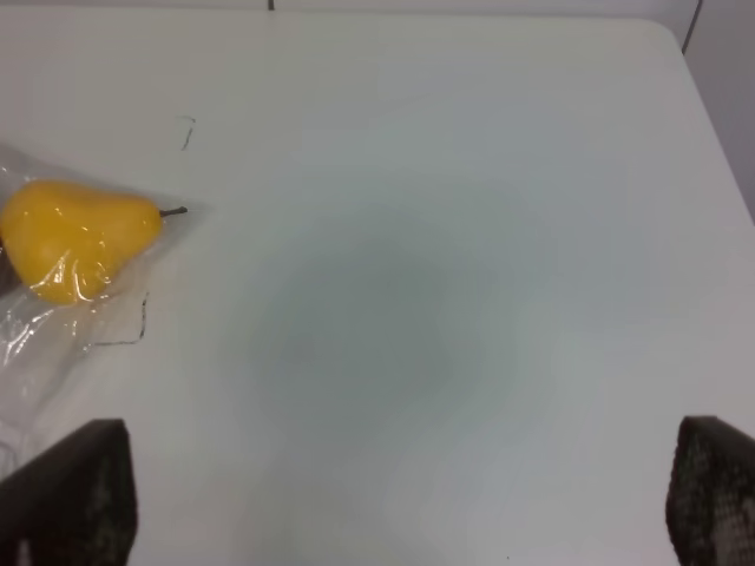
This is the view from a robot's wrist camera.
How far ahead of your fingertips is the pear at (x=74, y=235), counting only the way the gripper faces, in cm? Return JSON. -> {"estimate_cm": 31.1}
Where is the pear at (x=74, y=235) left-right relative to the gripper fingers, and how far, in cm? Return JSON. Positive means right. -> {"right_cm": -18.3}
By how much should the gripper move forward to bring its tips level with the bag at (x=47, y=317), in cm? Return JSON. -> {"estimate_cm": 31.3}
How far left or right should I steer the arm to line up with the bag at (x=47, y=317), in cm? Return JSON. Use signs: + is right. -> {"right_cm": -21.0}
